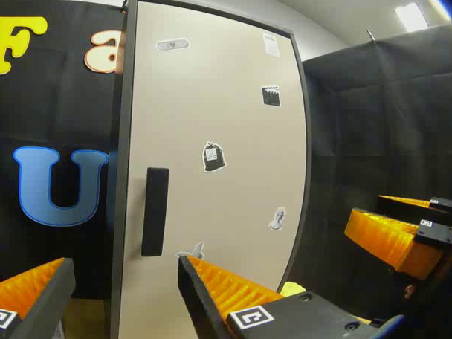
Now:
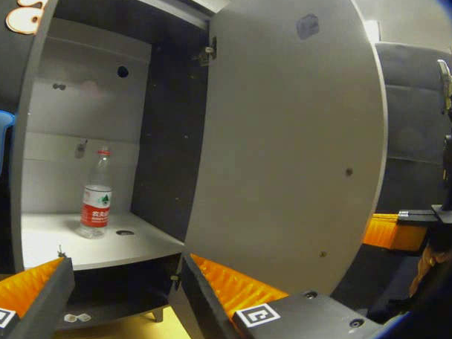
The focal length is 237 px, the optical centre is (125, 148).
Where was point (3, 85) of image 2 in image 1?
[93, 125]
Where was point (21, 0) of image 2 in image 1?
[93, 39]
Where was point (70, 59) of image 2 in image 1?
hidden
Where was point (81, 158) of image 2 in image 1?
hidden
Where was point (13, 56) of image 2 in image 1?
[98, 96]
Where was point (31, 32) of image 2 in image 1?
[111, 71]
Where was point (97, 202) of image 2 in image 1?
hidden
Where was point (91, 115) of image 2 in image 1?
hidden
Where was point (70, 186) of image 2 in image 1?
hidden
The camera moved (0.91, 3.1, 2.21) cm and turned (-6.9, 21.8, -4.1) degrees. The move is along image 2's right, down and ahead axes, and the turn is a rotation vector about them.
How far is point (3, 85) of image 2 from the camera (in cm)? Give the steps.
Match in image 1: (93, 125)
Lens distortion: too large to triangulate
Depth by eye: about 67.0 cm
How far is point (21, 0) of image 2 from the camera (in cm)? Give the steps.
Match in image 1: (93, 39)
Lens distortion: too large to triangulate
Depth by eye: about 67.4 cm
